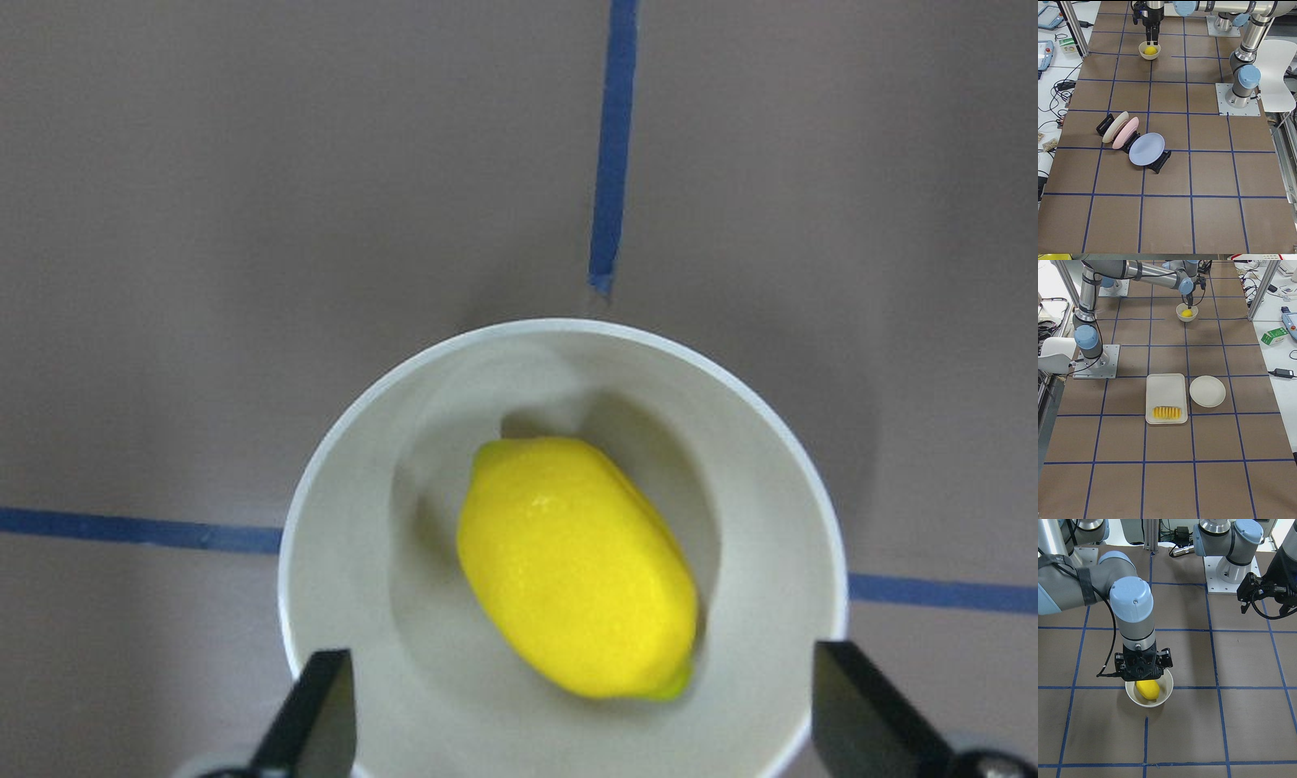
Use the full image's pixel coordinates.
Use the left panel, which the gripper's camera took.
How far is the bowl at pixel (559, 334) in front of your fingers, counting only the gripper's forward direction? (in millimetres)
Approximately 41 millimetres.
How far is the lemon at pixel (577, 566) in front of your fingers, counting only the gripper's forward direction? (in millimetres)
Approximately 51 millimetres.
